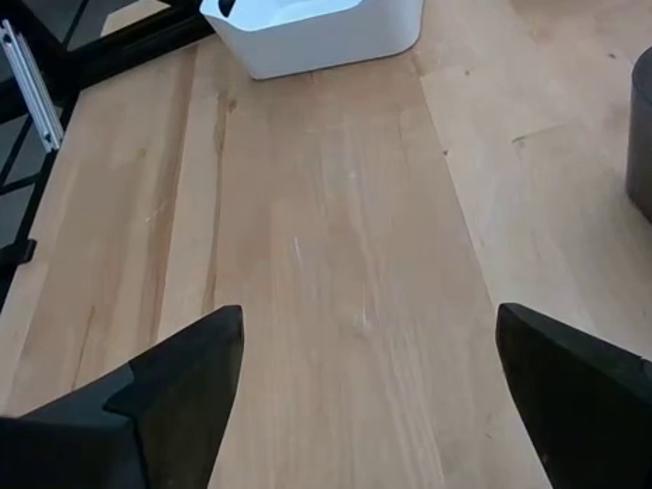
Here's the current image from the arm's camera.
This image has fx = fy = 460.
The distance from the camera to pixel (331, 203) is 34.6 cm.
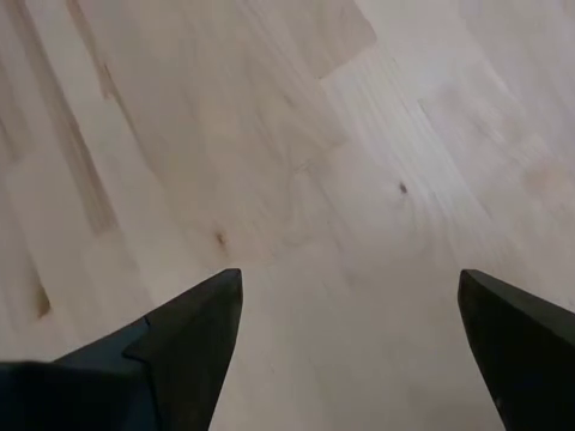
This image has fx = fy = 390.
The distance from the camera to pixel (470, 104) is 22.5 cm.
